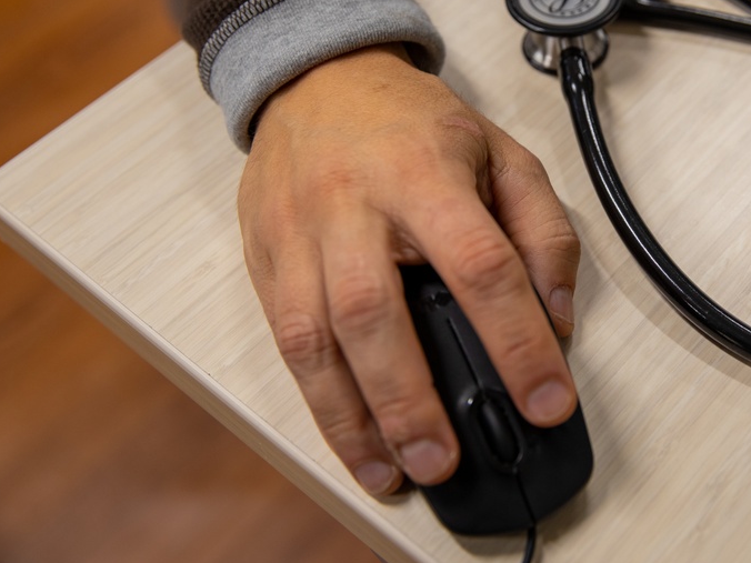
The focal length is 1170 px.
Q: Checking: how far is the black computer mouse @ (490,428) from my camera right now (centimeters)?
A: 37.6 centimeters.
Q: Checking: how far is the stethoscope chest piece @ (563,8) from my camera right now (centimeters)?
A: 48.1 centimeters.
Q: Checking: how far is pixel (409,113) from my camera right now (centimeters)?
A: 42.6 centimeters.
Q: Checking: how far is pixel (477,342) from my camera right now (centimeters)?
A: 38.8 centimeters.
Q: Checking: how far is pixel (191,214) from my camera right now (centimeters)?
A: 45.8 centimeters.
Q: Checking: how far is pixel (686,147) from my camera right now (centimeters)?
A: 46.1 centimeters.
